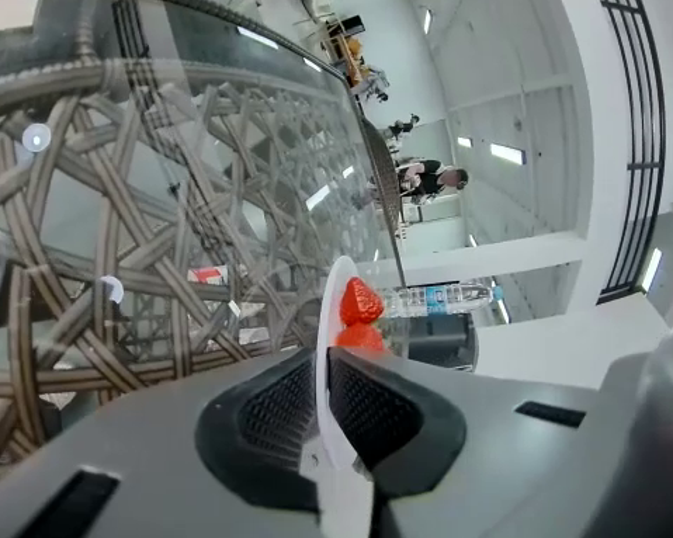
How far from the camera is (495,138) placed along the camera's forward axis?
9.253 ft

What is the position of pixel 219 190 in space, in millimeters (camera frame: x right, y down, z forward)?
(-59, -39, 93)

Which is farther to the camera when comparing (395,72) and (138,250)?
(395,72)

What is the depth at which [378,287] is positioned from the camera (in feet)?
1.16

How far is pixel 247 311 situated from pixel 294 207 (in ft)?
0.28

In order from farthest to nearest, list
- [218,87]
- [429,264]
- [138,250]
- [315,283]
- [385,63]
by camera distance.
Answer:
[385,63] > [429,264] > [315,283] > [218,87] > [138,250]

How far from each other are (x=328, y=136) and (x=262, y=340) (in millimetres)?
237

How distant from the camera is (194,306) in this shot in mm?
79

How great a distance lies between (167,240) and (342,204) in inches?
8.00

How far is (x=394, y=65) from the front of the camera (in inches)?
149.55

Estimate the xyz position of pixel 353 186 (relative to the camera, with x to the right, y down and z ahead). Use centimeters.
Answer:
(2.6, -12.0, 29.3)

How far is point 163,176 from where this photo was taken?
0.07 metres

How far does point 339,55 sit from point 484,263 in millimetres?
5312

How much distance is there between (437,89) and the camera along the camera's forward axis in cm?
391.4

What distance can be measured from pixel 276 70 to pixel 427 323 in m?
1.70

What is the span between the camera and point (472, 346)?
1336mm

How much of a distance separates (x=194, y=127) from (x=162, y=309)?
0.282 ft

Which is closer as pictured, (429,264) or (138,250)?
(138,250)

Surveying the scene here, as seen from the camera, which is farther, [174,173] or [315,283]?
[315,283]

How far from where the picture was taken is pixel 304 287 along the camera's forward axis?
0.16 metres

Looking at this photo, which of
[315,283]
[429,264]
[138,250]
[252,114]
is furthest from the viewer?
[429,264]

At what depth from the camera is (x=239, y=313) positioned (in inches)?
3.98

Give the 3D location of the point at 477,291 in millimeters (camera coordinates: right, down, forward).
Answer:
(280, 50, 387)
